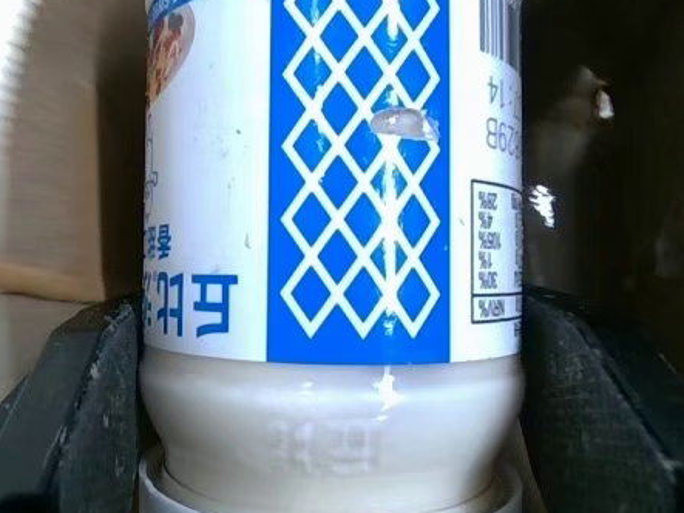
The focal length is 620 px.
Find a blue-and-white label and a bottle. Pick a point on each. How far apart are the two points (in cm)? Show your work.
Blue-and-white label: pixel (315, 235), depth ≈ 7.1 cm
Bottle: pixel (332, 380), depth ≈ 6.8 cm
Offset across the image ≈ 1.6 cm
Depth offset = 7.1 - 6.8 = 0.3 cm
Distance = sqrt(offset across the image^2 + depth offset^2) = sqrt(1.6^2 + 0.3^2) = 1.6 cm
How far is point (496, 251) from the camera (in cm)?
7.6
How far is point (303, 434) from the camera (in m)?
0.068
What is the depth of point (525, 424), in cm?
8.5
